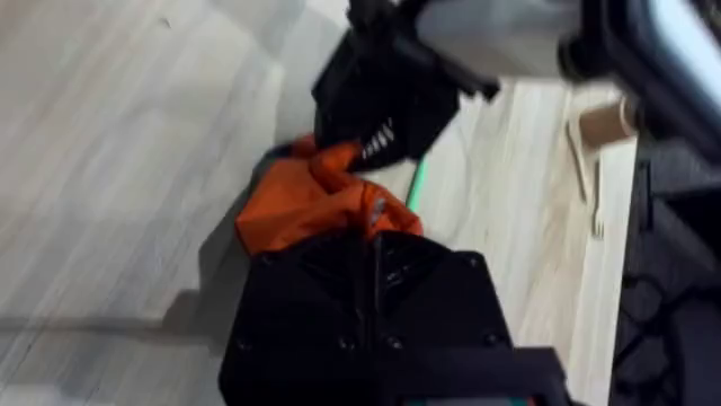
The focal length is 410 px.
Taking depth into account, the surface at 220,153 and the surface at 115,36 are 4.4 in apart.
Taking depth into account, the surface at 130,54 and the surface at 496,220 are 15.3 in apart.
Taking depth into account, the surface at 539,309 and the surface at 699,168 are 121.2 in apart.
Relative to the camera, the surface at 130,54 sits at a depth of 12.0 in.
The distance from the camera to the surface at 115,36 comes out to 11.9 in.
Between the surface at 496,220 and the surface at 220,153, the one closer to the camera is the surface at 220,153.
The scene depth at the surface at 632,371 is 80.4 in.
Seen from the camera, the surface at 699,168 lies at a depth of 108.9 in.
